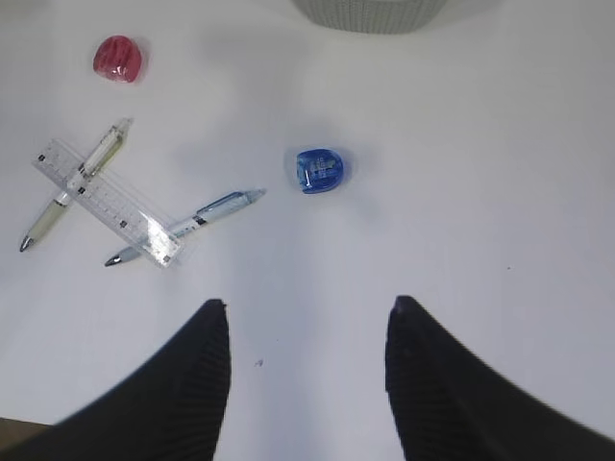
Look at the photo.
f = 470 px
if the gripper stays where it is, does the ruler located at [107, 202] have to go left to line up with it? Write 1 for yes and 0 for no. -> 0
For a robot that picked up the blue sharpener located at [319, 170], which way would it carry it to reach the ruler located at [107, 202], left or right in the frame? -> left
